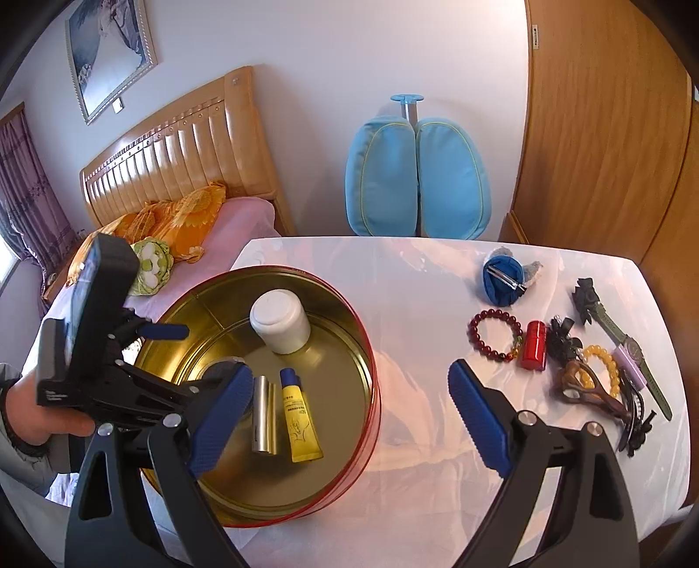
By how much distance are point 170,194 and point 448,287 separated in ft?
4.707

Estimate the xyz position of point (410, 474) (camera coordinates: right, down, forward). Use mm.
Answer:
(53, 169, 200)

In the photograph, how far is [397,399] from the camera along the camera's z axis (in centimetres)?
25.3

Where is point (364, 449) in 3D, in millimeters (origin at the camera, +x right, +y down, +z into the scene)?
(9, 115, 168)

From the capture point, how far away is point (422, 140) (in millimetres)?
636

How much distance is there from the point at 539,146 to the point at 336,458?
1081 millimetres

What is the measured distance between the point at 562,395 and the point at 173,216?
1.378m

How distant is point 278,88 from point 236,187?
1.561ft

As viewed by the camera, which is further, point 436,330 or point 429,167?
point 429,167

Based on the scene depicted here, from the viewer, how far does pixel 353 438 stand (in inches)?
8.99

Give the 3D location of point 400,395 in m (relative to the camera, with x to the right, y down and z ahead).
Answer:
(0.049, 0.107, 0.255)

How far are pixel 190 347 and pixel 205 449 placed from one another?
0.953ft

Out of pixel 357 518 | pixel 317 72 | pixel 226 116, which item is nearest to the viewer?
pixel 357 518

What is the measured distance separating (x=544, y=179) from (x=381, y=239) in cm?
75.4

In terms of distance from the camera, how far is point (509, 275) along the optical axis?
11.26 inches

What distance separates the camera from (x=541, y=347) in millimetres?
237

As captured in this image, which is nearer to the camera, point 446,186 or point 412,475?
point 412,475

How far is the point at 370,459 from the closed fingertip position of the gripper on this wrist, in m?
0.150

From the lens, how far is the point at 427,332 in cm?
29.9

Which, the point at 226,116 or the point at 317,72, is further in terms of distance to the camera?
the point at 226,116

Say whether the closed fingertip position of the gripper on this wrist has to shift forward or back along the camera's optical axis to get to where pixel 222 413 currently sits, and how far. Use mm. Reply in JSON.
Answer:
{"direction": "back", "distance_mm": 47}

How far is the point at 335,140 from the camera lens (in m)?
0.975

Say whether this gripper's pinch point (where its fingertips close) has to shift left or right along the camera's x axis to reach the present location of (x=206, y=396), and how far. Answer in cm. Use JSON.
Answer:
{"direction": "left", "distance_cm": 5.6}

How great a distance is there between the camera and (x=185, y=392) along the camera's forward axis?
137 mm

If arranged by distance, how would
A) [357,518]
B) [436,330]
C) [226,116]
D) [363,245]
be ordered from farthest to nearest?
[226,116] → [363,245] → [436,330] → [357,518]

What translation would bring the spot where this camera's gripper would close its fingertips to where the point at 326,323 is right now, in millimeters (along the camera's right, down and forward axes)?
(-32, 3, 184)

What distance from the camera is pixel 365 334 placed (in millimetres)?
211
